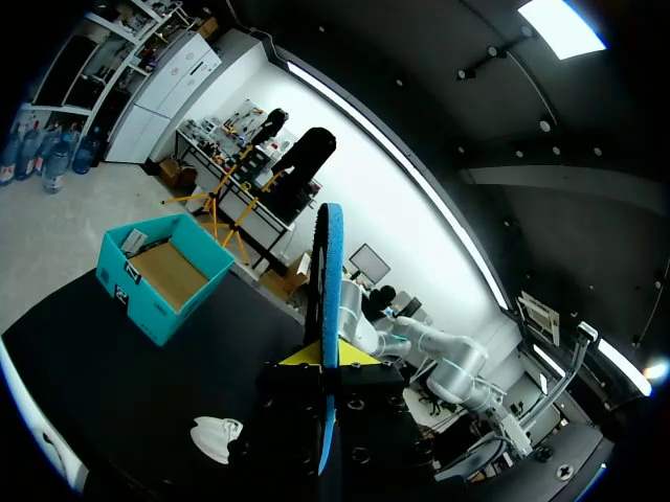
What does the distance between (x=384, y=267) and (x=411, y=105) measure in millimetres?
2507

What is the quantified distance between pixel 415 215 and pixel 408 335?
10.060ft

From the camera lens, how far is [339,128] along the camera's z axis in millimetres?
2938

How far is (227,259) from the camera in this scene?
0.754 meters

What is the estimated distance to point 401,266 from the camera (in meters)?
3.501

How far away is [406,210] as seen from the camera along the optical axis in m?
3.301

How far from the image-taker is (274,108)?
2773mm

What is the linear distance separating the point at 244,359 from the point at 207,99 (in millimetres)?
3495

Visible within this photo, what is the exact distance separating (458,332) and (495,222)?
2408 millimetres

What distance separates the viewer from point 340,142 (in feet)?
9.824

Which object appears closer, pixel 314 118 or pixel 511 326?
pixel 314 118

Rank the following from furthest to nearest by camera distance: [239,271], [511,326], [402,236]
[511,326] > [402,236] > [239,271]

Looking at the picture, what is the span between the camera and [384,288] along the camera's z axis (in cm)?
243.6

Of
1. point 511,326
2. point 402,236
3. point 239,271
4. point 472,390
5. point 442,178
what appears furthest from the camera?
point 511,326

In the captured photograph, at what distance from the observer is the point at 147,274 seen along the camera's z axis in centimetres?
51.6

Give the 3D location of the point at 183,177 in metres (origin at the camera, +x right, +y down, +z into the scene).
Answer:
(-2.261, -1.197, 2.636)

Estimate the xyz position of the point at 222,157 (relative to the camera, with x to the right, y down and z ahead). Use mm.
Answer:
(-1510, -1350, 2531)

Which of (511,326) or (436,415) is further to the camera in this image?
(511,326)

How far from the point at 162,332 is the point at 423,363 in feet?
14.209

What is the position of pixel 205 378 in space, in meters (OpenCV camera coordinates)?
(-0.336, 0.321, 0.447)

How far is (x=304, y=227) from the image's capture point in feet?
10.837

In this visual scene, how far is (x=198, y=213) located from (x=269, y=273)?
1395mm

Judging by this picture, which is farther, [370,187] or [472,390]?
[370,187]
